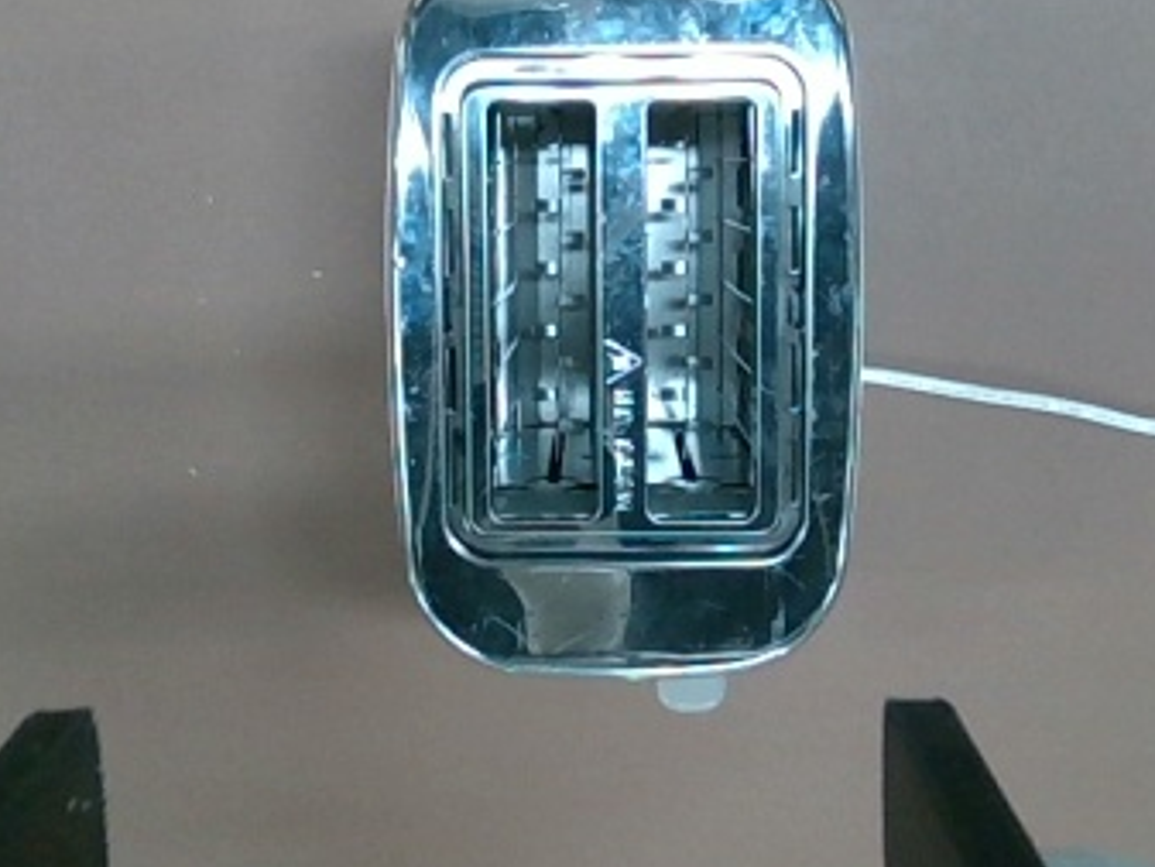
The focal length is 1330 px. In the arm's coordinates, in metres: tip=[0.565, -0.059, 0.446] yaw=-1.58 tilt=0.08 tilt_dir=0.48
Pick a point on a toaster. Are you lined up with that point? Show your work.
Toaster: at (622, 327)
Going straight down, the gripper lands at: (573, 373)
Offset right in the picture: about 0.017 m
Offset up in the picture: about 0.019 m
Picture right, in the arm's axes = (cos(yaw), sin(yaw)) = (cos(-1.58), sin(-1.58)) = (-0.009, -1.000)
Picture up, in the arm's axes = (-sin(yaw), cos(yaw)) = (1.000, -0.009)
Move = offset right * picture right + offset up * picture up = 0.017 * (-0.009, -1.000) + 0.019 * (1.000, -0.009) = (0.019, -0.017) m
New position = tip + move = (0.565, -0.059) + (0.019, -0.017) = (0.584, -0.076) m
Length of the move = sqrt(0.019^2 + (-0.017)^2) = 0.025 m
Lined up (within 0.02 m)? 0.025 >= 0.02, so no
